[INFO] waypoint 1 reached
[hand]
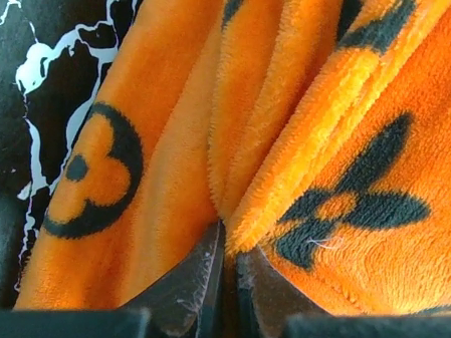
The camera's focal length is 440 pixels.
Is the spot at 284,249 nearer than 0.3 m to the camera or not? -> Yes.
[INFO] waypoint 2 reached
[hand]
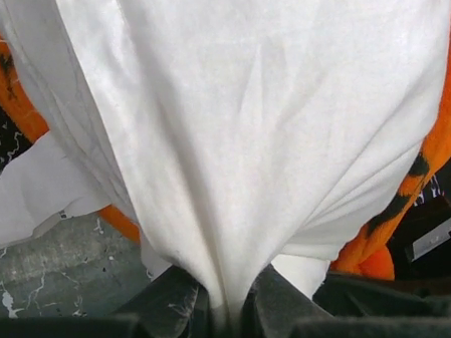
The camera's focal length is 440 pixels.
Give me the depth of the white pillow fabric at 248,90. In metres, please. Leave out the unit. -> 0.108
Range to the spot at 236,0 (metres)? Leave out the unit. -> 0.107
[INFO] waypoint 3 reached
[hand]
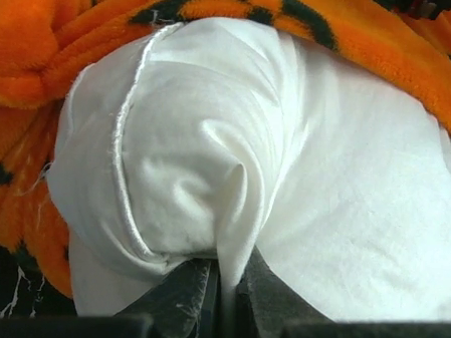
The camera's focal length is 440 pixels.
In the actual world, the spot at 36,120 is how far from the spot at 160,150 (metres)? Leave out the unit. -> 0.083
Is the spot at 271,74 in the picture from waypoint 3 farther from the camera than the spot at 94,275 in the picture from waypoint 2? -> No.
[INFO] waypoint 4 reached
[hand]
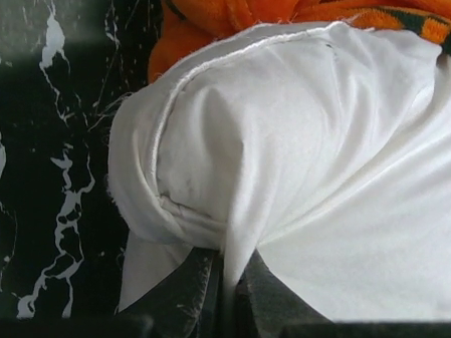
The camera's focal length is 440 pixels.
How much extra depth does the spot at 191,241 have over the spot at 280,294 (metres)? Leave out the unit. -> 0.037
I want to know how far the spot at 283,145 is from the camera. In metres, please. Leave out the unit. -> 0.131
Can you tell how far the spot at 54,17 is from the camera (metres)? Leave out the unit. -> 0.246
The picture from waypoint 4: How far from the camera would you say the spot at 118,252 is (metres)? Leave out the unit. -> 0.304
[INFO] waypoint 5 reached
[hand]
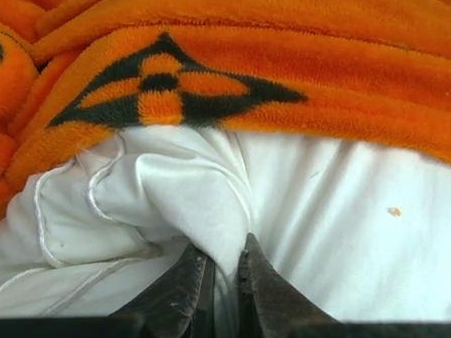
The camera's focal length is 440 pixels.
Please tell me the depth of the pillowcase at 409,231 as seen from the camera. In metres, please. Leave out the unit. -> 0.158
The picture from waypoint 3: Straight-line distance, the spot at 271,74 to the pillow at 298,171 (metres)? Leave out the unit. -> 0.034
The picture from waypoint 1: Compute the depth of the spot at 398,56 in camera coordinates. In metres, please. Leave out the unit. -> 0.124
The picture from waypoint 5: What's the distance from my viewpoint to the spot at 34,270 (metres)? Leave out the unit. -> 0.138
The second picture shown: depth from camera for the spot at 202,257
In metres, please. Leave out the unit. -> 0.110
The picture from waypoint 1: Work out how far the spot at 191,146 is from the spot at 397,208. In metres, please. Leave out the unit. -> 0.074
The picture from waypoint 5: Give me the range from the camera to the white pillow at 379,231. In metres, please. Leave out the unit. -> 0.153
